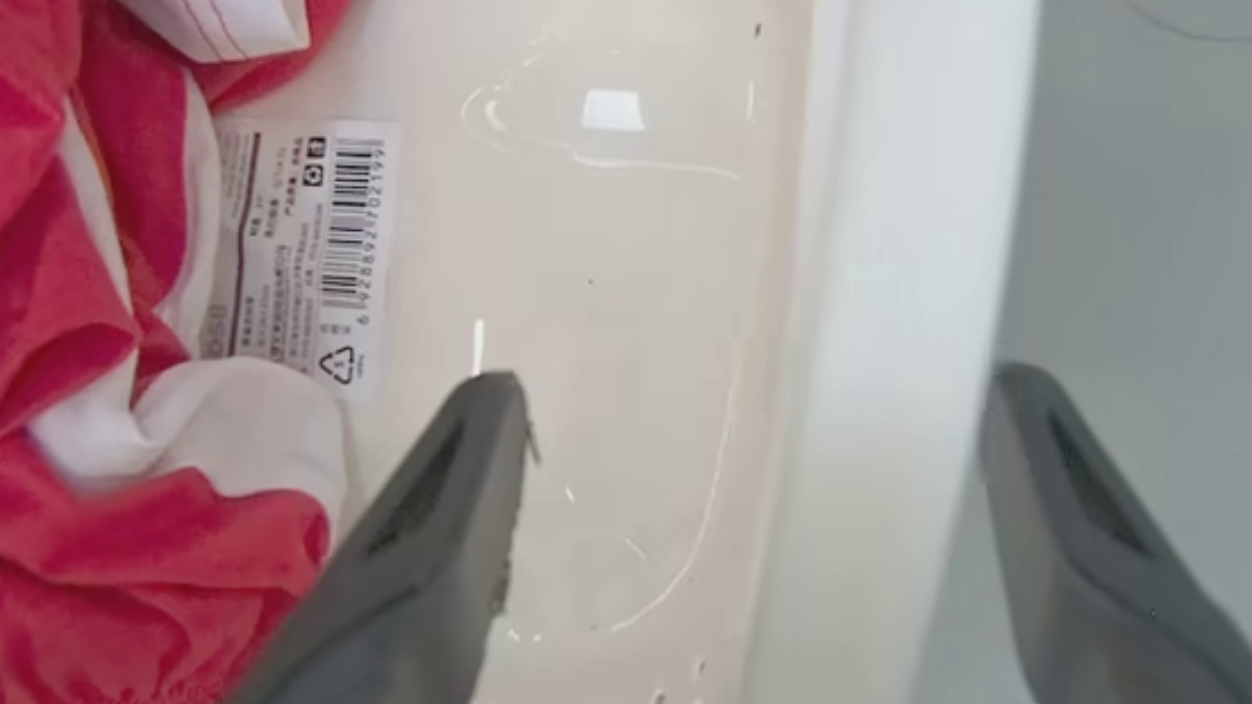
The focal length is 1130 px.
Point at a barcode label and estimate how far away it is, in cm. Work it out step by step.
Location: (312, 248)
Opposite edges: (292, 366), (320, 122)
Span in the image = sqrt((320 - 292)^2 + (366 - 122)^2) = 246 px
Actual span: about 4.7 cm
Distance = focal length * actual span / span in the image = 1130 * 4.7 / 246 = 21.6 cm
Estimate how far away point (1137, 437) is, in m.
0.21
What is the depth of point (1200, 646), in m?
0.07
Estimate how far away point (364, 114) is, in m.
0.22
